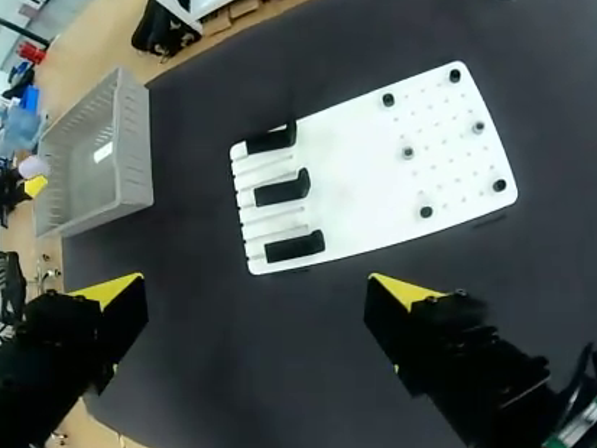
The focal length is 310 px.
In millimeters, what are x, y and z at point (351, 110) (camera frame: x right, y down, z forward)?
(60, -120, 310)

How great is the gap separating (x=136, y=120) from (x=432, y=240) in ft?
1.452

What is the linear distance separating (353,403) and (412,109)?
0.322 meters

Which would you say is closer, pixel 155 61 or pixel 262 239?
pixel 262 239

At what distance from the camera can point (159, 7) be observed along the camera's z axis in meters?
1.331

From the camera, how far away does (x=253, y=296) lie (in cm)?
34.9

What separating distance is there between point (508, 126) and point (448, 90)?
76 millimetres

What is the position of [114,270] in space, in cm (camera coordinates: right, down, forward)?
(-30.5, 9.1, 44.9)

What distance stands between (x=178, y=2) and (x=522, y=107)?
64.77 inches

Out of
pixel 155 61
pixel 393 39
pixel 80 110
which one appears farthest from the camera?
pixel 155 61

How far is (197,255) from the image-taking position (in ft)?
1.257

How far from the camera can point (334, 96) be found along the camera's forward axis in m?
0.325

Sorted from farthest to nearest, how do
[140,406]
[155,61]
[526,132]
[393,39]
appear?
[155,61]
[140,406]
[393,39]
[526,132]

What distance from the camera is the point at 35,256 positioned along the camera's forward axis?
196.8 centimetres

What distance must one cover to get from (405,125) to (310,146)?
10.6cm

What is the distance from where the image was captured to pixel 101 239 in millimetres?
469

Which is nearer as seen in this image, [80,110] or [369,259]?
[369,259]

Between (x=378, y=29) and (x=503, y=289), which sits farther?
(x=378, y=29)

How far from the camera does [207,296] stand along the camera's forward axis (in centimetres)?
37.3

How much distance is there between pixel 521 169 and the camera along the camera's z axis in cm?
24.7

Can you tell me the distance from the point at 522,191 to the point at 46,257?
2806mm

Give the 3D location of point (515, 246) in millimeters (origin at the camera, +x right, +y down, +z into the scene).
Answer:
(215, 32, 247)

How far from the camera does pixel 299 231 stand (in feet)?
1.070
